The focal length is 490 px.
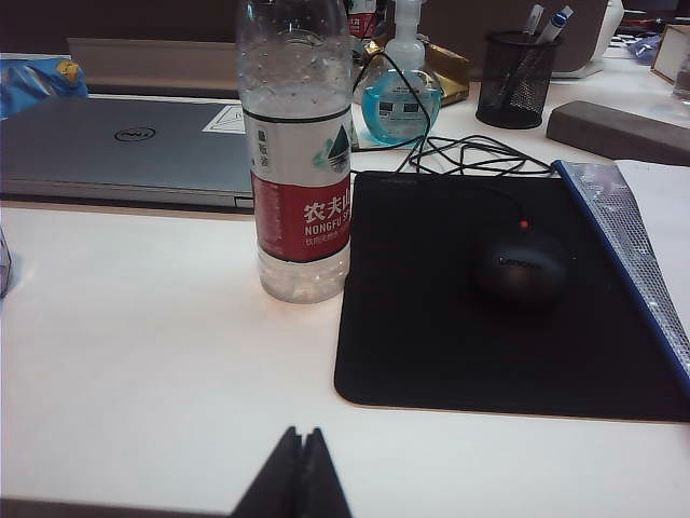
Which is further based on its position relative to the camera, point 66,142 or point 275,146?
point 66,142

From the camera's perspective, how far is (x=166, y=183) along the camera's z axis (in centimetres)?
42.6

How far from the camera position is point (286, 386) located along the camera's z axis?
27.4 centimetres

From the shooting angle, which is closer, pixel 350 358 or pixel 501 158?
pixel 350 358

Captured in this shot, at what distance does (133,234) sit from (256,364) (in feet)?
0.603

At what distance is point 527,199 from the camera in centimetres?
45.5

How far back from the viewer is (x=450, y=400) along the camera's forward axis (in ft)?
0.873

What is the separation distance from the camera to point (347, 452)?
241 millimetres

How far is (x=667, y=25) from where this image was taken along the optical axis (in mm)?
852

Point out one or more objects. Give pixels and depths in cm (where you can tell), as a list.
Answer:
- mouse (520, 267): 31.7 cm
- blue pump bottle (402, 98): 53.2 cm
- mesh pen holder (518, 75)

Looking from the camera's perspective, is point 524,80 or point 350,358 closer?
point 350,358

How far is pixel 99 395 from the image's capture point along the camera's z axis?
26.7cm

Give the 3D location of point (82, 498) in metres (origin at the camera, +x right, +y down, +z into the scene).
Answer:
(-0.120, 0.107, 0.219)

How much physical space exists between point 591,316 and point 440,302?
0.098 meters

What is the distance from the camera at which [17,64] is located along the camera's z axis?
0.621 metres

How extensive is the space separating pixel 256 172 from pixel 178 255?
12.8cm

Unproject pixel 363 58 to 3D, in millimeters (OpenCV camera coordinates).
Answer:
(21, -325, 806)

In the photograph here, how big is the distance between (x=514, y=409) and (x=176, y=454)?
174 mm
